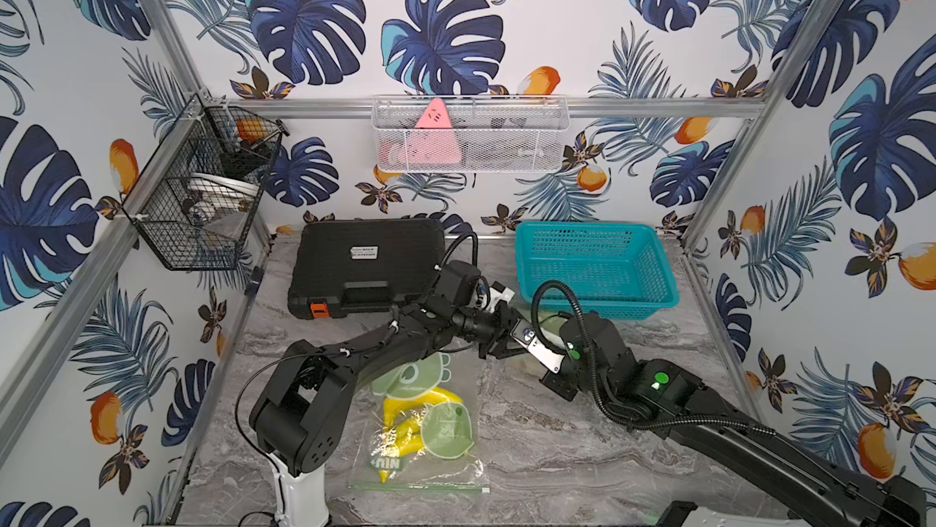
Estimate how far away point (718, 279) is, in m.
1.14
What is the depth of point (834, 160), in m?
0.79
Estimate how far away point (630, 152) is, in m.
1.07
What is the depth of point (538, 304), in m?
0.60
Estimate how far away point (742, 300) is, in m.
1.04
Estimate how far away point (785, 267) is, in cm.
90.4
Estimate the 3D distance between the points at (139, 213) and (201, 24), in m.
0.39
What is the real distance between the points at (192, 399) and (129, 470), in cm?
20.2
